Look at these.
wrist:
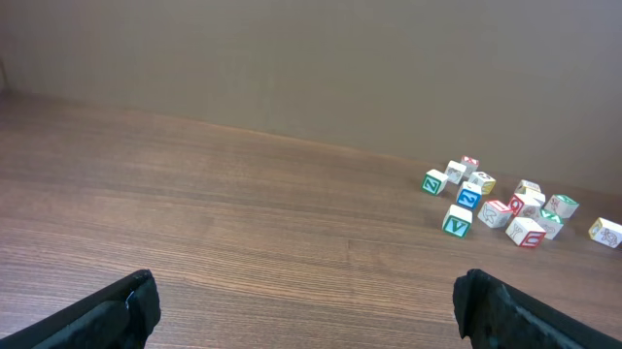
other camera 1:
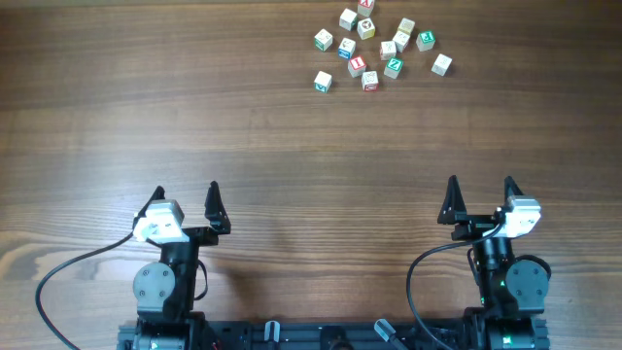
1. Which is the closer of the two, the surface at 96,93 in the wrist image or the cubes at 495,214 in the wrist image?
the cubes at 495,214 in the wrist image
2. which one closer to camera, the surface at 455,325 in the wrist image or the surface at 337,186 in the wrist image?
the surface at 455,325 in the wrist image
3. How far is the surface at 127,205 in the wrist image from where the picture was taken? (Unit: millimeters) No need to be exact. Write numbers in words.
three hundred sixty-nine millimetres
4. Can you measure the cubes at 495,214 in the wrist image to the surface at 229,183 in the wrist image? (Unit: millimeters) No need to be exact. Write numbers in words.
three hundred ninety-three millimetres
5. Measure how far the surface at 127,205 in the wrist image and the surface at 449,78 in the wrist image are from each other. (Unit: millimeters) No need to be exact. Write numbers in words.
five hundred fifty-one millimetres
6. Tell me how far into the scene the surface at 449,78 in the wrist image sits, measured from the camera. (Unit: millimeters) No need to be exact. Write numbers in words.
five hundred seventy-one millimetres
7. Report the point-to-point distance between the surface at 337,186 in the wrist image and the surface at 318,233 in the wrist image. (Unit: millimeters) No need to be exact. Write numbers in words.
one hundred twenty-six millimetres
